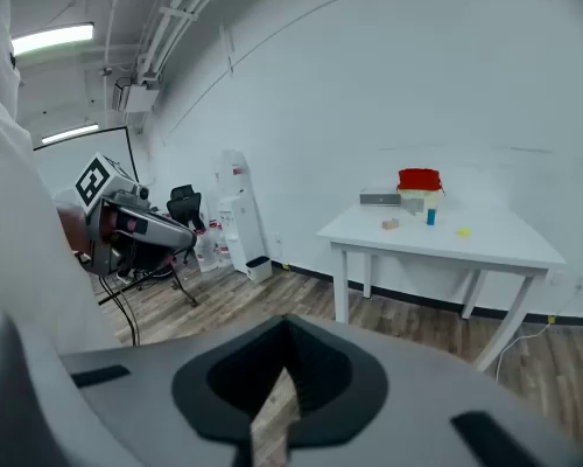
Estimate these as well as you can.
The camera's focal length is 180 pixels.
How far does the camera sit from the pink block at pixel 390,223? Answer in a sentence.
The distance from the camera to the pink block at pixel 390,223 is 0.60 metres.
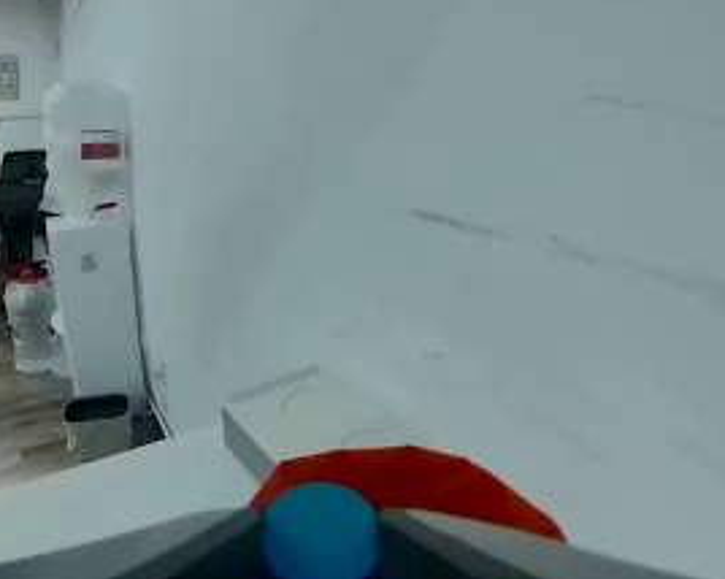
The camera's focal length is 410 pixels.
How far does the camera sit from the blue block at pixel 323,556? Answer in a sentence.
The distance from the camera to the blue block at pixel 323,556 is 0.10 metres.
